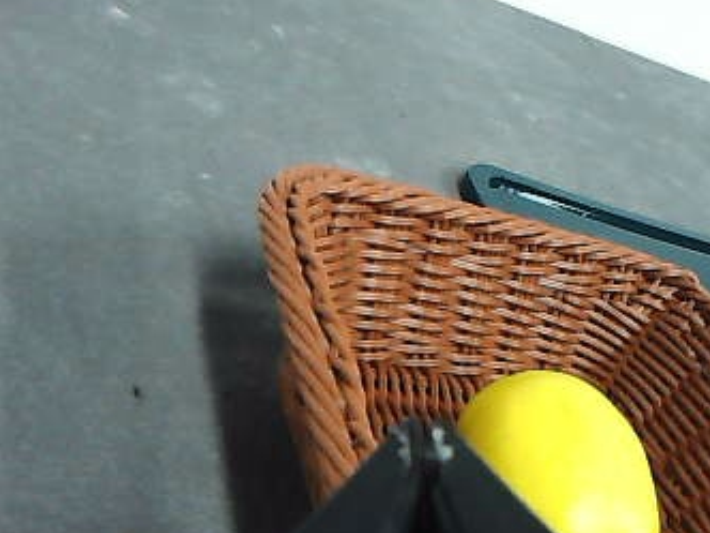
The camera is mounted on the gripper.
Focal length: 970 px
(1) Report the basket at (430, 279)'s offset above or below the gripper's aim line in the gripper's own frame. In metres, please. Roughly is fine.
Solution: 0.06 m down
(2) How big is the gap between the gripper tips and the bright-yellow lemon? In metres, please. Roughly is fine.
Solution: 0.13 m
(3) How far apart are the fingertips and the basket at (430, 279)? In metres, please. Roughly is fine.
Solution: 0.21 m
